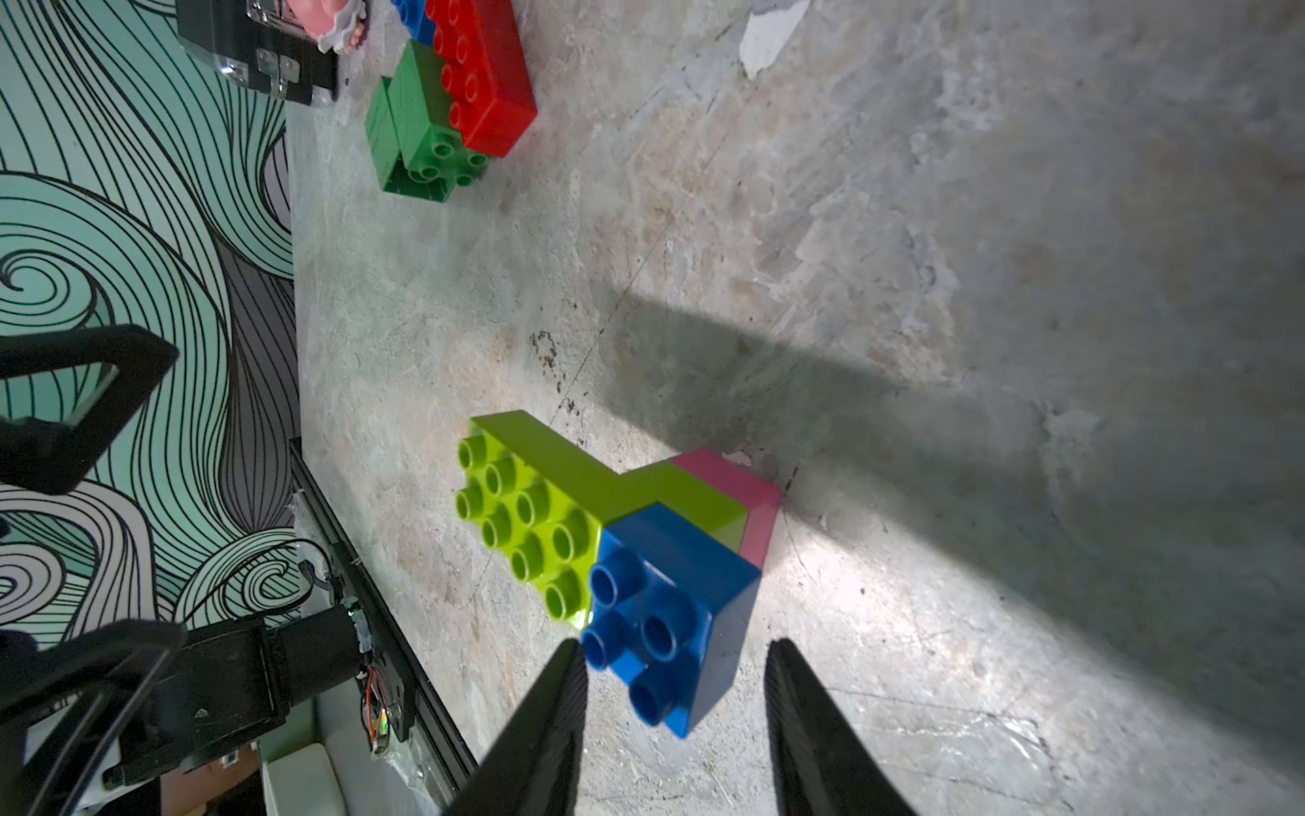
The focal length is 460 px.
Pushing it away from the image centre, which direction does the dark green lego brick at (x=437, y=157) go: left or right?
left
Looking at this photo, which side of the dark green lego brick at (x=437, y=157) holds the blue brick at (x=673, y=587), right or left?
right
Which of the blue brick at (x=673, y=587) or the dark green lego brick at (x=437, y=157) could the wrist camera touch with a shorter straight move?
the blue brick
